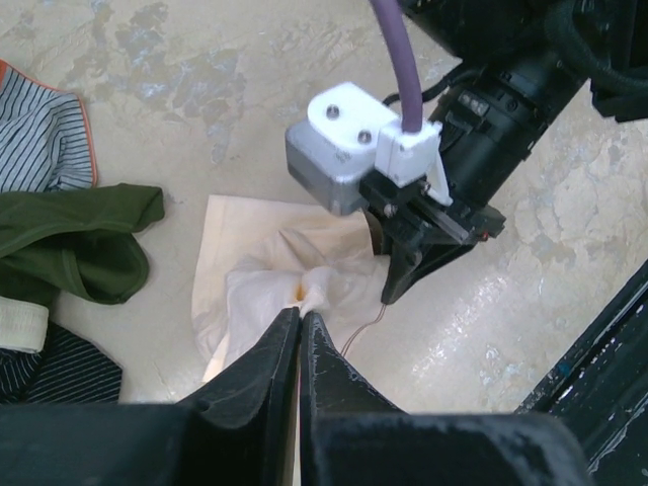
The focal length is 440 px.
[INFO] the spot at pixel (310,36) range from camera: 17.1 inches
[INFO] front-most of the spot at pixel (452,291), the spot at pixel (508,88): the spot at pixel (508,88)
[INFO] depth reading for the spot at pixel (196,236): 16.0 inches
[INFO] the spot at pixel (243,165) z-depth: 16.4 inches
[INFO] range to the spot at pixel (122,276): 14.5 inches
